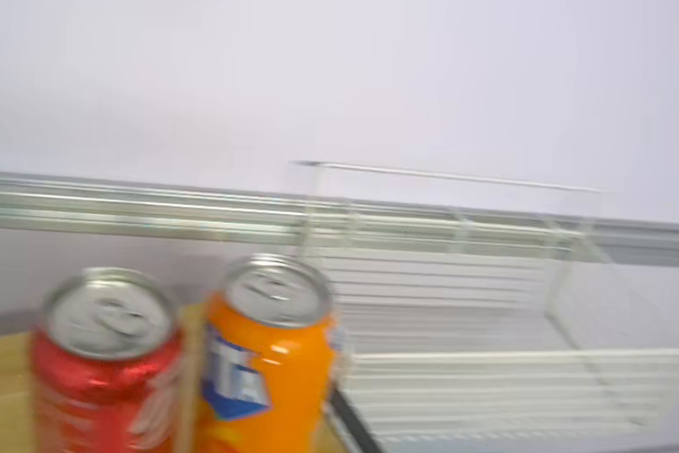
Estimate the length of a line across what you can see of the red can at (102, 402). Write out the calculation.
True size ≈ 5.8 cm
Endpoints: (34, 406), (179, 398)
Size in the image = √((179 - 34)² + (406 - 398)²) = 145 px
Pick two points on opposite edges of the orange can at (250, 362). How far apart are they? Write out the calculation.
True size ≈ 5.7 cm
Endpoints: (205, 358), (332, 370)
Size in the image = √((332 - 205)² + (370 - 358)²) = 128 px
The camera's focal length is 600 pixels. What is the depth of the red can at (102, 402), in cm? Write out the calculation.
Distance = focal length · true size / size in the image = 600 · 5.8 / 145 = 24.0 cm
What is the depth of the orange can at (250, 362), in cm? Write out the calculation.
Distance = focal length · true size / size in the image = 600 · 5.7 / 128 = 26.7 cm
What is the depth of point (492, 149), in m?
0.51
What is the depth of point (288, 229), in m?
0.50
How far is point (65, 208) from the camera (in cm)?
45.6
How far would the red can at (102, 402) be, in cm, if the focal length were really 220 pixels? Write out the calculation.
Distance = focal length · true size / size in the image = 220 · 5.8 / 145 = 8.8 cm
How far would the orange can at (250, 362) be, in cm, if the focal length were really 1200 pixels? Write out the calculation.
Distance = focal length · true size / size in the image = 1200 · 5.7 / 128 = 53.4 cm
